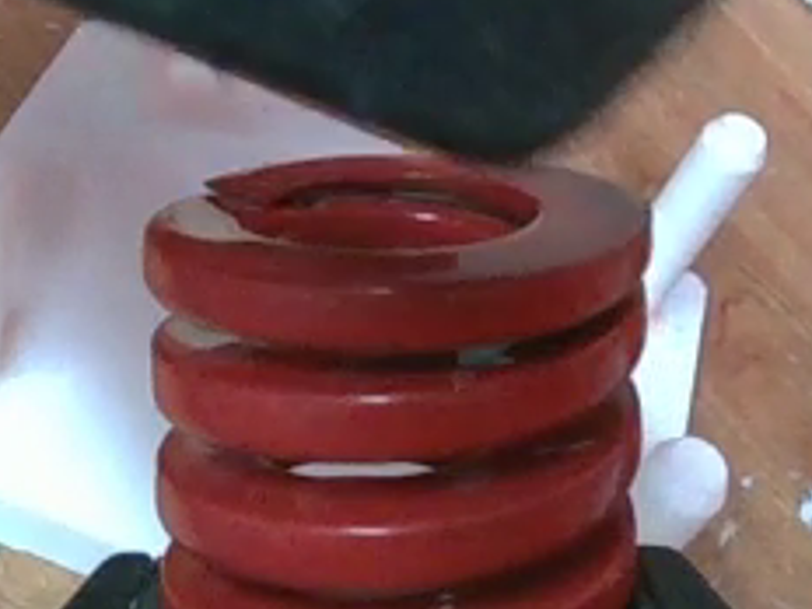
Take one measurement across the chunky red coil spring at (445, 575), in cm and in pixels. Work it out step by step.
Physical size ≈ 2.6 cm
Endpoints: (166, 575), (631, 575)
Apparent size = 631 - 166 = 465 px
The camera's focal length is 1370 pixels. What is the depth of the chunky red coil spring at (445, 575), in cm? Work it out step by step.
Distance = focal length · physical size / apparent size = 1370 · 2.6 / 465 = 7.7 cm
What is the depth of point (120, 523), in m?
0.240
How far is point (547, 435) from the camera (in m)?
0.075
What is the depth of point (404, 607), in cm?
7.2
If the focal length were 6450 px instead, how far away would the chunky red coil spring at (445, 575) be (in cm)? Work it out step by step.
Distance = focal length · physical size / apparent size = 6450 · 2.6 / 465 = 36.1 cm
